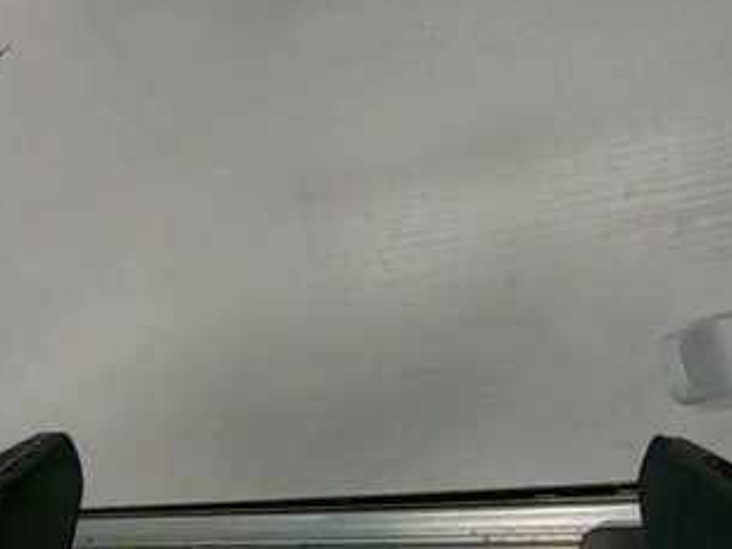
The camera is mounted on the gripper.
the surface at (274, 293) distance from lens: 49 cm
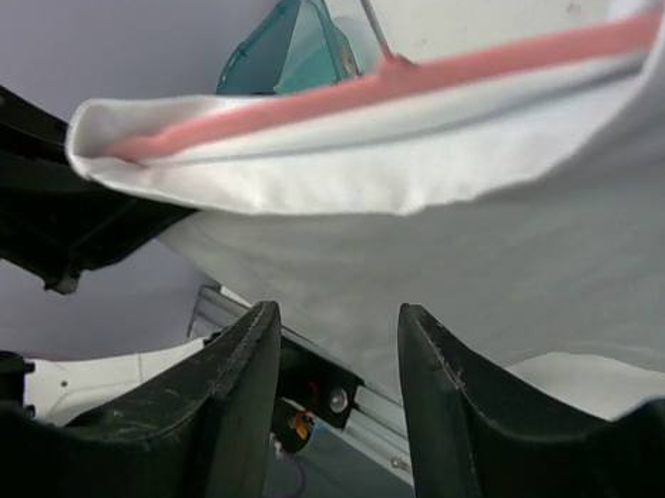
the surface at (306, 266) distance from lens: 30 cm
